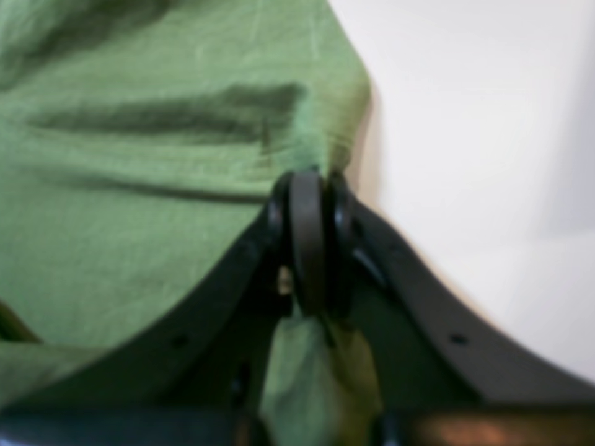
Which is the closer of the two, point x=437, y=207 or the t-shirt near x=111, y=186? Point x=437, y=207 is nearer the lens.
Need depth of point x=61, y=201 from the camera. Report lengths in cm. The depth is 14 centimetres.
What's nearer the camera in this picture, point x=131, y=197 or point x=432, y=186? Should be point x=432, y=186.
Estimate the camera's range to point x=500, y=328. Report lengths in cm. Approximately 10 centimetres.
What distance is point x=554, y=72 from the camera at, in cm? Somewhere near 11 centimetres.
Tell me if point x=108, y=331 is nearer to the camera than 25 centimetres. Yep.
